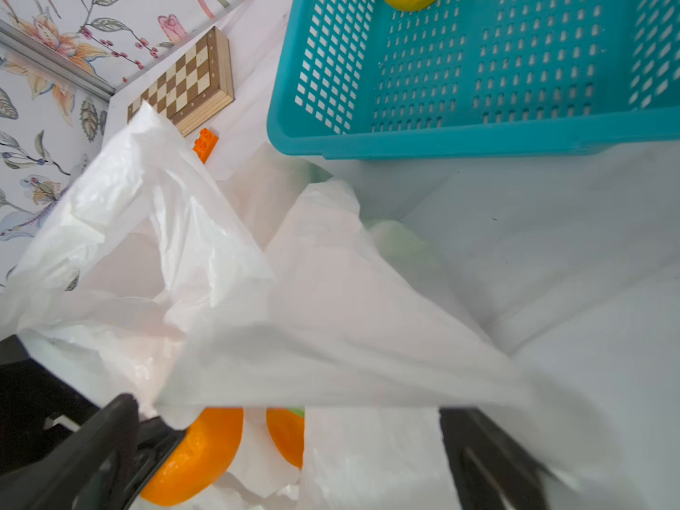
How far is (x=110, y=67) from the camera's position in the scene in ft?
2.009

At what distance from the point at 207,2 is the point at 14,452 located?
645 millimetres

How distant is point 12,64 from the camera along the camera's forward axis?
51.1 cm

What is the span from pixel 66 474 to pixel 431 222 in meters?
0.278

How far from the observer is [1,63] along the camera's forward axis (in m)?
0.495

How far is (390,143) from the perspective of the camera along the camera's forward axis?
0.206 metres

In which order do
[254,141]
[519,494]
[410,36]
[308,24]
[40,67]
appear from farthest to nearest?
1. [40,67]
2. [254,141]
3. [410,36]
4. [308,24]
5. [519,494]

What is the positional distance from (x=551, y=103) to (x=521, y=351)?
17.7cm

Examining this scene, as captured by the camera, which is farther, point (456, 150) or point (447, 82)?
point (447, 82)

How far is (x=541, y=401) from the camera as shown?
9.71 inches

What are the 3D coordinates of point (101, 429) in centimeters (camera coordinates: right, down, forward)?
(-5.9, 4.1, 7.2)

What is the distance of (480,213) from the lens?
0.914ft

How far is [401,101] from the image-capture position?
320mm

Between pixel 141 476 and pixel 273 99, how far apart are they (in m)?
0.250

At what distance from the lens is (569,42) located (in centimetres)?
26.9

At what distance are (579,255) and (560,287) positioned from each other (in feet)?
0.078

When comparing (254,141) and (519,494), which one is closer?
(519,494)

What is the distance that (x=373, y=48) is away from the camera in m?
0.337

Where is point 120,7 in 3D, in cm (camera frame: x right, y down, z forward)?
(-40.5, -43.0, 49.4)

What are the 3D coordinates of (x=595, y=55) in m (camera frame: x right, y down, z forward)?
(0.186, -0.140, 0.261)

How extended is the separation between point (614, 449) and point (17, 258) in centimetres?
84.8

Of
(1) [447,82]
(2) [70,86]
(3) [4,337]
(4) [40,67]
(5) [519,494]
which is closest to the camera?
(5) [519,494]

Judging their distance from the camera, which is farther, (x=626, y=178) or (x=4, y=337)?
(x=626, y=178)
